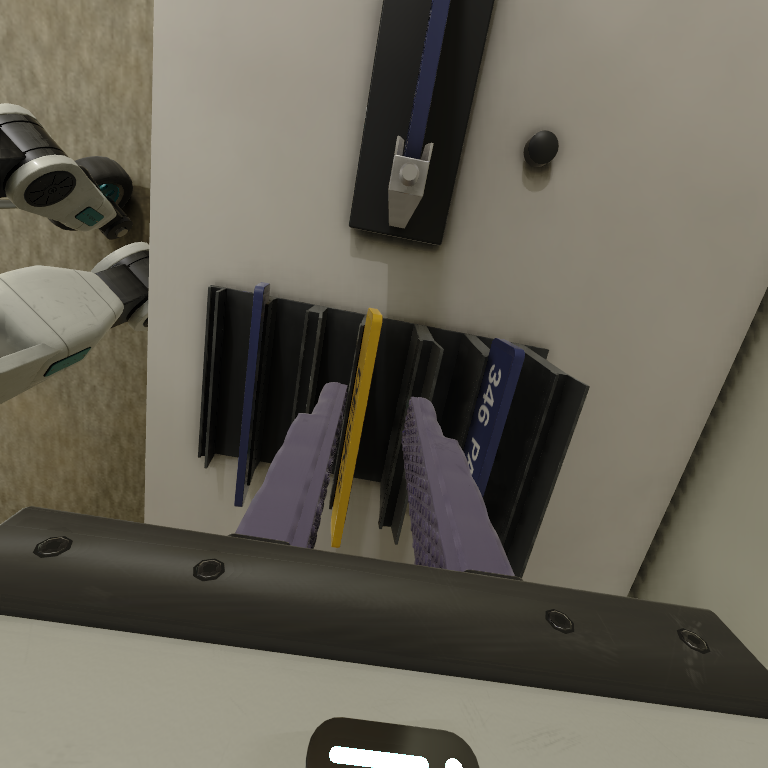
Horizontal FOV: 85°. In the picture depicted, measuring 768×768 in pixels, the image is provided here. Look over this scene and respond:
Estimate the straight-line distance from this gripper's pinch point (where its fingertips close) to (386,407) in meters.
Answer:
0.251

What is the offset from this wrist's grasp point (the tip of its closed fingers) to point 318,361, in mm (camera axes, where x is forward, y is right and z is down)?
(219, -63, -37)

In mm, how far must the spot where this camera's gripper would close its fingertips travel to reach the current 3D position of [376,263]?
249

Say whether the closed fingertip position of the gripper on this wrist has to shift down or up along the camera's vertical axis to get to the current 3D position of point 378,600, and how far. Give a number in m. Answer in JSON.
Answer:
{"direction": "down", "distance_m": 0.021}

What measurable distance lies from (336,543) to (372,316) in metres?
0.213

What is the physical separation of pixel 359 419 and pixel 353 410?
1.6cm

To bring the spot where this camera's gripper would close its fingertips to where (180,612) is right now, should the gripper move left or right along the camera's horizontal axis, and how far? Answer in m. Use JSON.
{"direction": "left", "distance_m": 0.024}

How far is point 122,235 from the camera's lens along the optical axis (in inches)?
40.53

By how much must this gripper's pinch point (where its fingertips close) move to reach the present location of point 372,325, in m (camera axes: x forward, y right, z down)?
(0.117, -0.005, -0.060)

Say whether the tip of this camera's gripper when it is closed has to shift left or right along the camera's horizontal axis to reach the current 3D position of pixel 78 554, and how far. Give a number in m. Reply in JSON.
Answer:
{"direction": "left", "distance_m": 0.043}

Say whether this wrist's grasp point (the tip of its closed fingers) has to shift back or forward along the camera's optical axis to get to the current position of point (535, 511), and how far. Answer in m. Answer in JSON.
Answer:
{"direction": "forward", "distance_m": 0.134}

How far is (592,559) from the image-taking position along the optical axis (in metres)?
0.519

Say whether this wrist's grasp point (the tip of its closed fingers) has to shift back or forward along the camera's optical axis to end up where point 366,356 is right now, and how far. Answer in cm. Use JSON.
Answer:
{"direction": "forward", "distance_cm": 12.4}

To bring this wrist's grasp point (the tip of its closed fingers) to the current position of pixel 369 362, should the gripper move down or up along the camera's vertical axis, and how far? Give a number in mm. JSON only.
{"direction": "up", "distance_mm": 32}

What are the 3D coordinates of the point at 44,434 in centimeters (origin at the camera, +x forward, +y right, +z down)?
(130.3, -106.8, 15.9)

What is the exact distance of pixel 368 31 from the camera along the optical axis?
359 mm

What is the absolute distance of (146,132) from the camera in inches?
41.32

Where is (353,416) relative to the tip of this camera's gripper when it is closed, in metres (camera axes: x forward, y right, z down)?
(0.148, -0.022, 0.014)

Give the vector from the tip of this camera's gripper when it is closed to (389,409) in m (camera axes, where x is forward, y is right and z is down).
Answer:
(0.251, 0.011, 0.014)

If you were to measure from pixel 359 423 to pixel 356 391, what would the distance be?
0.029 metres
